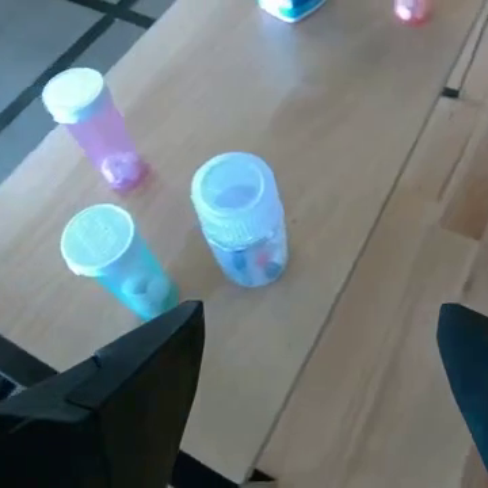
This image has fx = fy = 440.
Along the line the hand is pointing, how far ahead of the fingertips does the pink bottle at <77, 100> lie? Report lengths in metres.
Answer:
0.096 metres.
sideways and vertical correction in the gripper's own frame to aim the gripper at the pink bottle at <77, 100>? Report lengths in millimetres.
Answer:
It's 100 millimetres left and 51 millimetres up.
